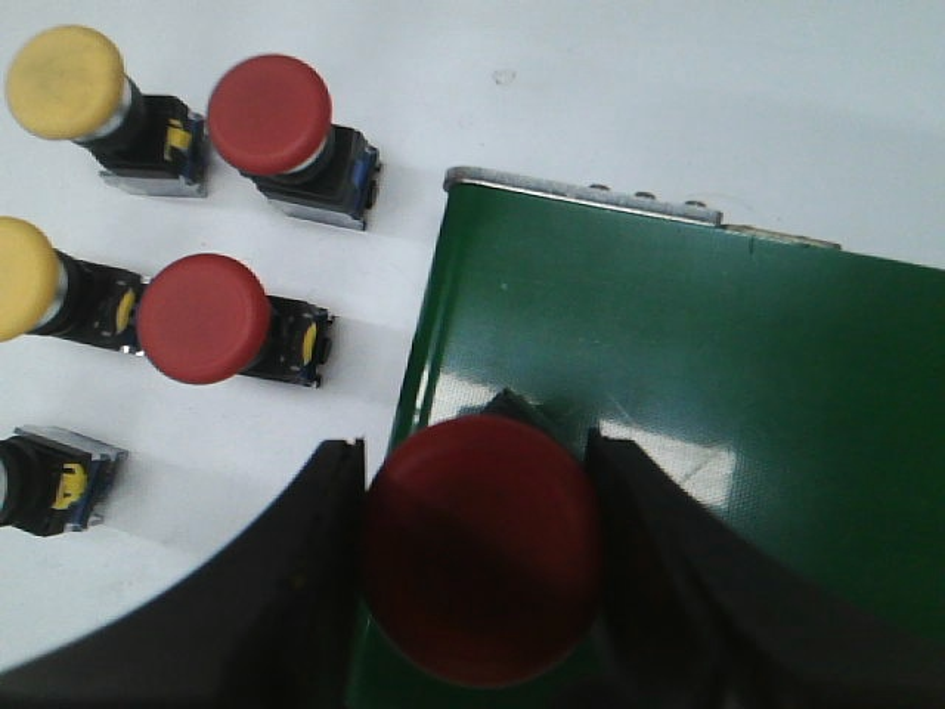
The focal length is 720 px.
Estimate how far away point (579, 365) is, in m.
0.202
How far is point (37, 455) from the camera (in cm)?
24.6
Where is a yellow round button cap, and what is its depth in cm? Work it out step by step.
Location: (27, 254)
Edge pixels: (29, 223), (29, 330)
Size in the image = 330 − 223 = 107 px
Actual size ≈ 3.2 cm
Distance = focal length × actual size ÷ size in the image = 720 × 3.2 ÷ 107 = 21.5 cm
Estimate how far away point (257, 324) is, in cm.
20.8
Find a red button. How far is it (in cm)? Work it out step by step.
Location: (204, 309)
Edge pixels: (138, 319), (269, 319)
Size in the image = 269 − 138 = 131 px
Actual size ≈ 3.8 cm
Distance = focal length × actual size ÷ size in the image = 720 × 3.8 ÷ 131 = 20.9 cm
